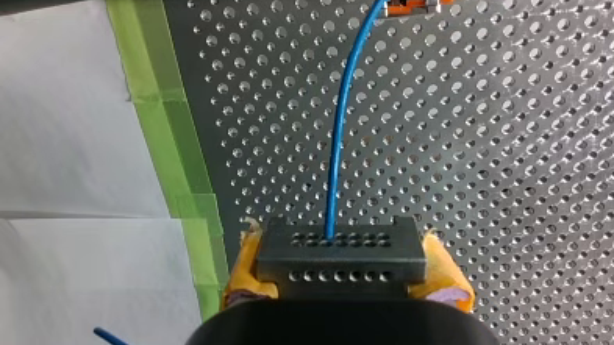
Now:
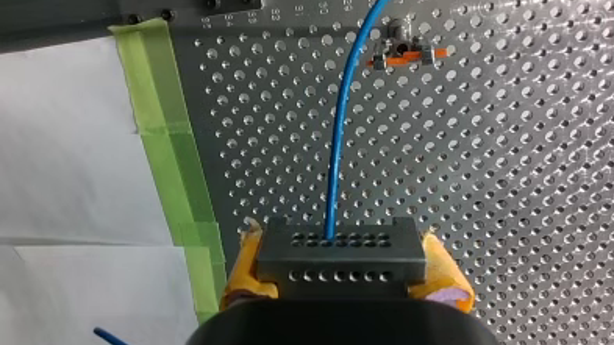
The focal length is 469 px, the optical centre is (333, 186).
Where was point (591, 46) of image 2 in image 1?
[603, 4]
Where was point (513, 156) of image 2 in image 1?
[519, 123]
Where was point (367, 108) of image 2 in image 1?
[368, 73]
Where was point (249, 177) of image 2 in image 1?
[246, 146]
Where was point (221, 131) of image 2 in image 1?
[216, 98]
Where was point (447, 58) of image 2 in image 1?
[452, 18]
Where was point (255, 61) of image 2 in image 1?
[251, 23]
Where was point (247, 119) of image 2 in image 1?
[243, 85]
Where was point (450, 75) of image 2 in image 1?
[455, 37]
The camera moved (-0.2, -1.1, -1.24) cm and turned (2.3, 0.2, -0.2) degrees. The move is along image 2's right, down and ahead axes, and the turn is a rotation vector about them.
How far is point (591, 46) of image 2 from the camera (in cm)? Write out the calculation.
Match in image 1: (603, 4)
Lens distortion: small
Without the rotation = (603, 4) rotated by (-2.3, -0.2, 0.2) degrees = (598, 27)
Disparity in y = 27 − 46 = -19 px
Pixels from centre = 27 − 186 = -159 px
Depth = (focal length × move down − pixels from centre × move ahead) ÷ disparity = (469 × (-1.1) − (-159) × (-1.24)) ÷ (-19) = (-515.9 − 197.16) ÷ (-19) = -713.06 ÷ (-19) = 37.5 cm
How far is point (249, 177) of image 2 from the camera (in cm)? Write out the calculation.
Match in image 1: (246, 146)
Lens distortion: small
Without the rotation = (246, 146) rotated by (-2.3, -0.2, 0.2) degrees = (245, 165)
Disparity in y = 165 − 177 = -12 px
Pixels from centre = 165 − 186 = -21 px
Depth = (focal length × move down − pixels from centre × move ahead) ÷ disparity = (469 × (-1.1) − (-21) × (-1.24)) ÷ (-12) = (-515.9 − 26.04) ÷ (-12) = -541.94 ÷ (-12) = 45.2 cm
